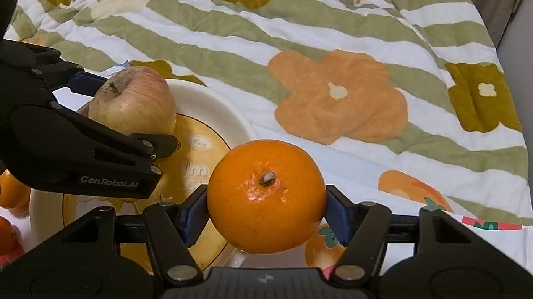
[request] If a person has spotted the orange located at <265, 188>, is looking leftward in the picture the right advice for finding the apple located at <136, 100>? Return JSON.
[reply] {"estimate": "yes"}
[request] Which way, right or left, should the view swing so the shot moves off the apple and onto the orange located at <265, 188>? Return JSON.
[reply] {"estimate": "right"}
